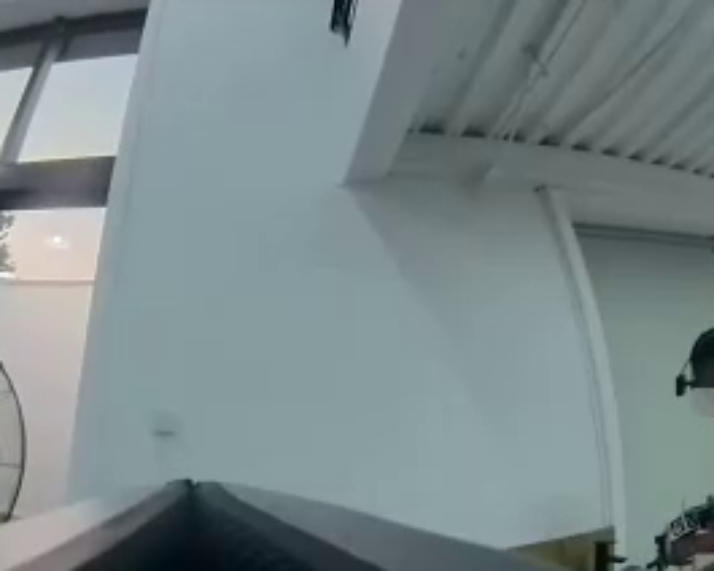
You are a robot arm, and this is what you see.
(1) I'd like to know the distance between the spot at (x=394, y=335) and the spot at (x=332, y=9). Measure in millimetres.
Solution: approximately 2337 millimetres
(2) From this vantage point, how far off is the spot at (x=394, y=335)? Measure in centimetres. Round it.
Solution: approximately 195 centimetres
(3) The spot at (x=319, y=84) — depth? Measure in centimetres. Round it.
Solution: approximately 249 centimetres
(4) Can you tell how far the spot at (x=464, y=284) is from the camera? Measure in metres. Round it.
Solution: approximately 2.17 metres
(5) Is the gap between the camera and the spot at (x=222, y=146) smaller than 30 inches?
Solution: no
